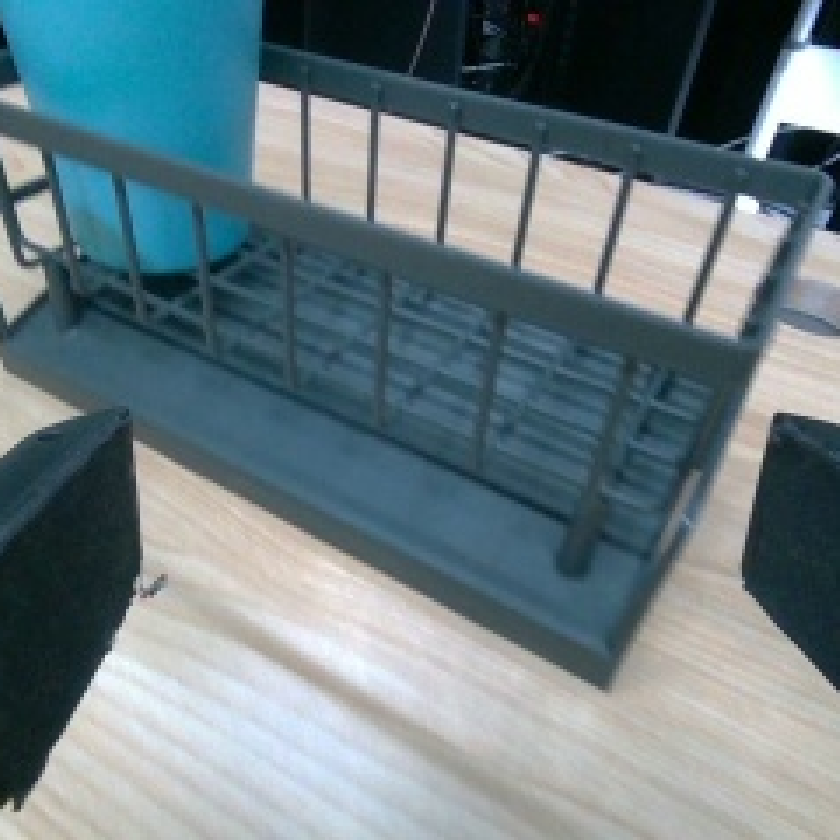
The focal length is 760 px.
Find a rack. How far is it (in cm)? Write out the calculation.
Pixel: (348, 404)
Opposite edges: (235, 489), (398, 79)
Size in pixels = sqrt((398 - 235)^2 + (489 - 79)^2) = 441 px
Actual size: about 13.4 cm
Distance = focal length * actual size / size in pixels = 760 * 13.4 / 441 = 23.1 cm
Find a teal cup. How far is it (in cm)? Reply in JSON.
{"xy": [138, 68], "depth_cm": 19.6}
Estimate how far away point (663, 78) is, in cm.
150.0
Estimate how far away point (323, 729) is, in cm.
18.1
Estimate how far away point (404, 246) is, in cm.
15.2
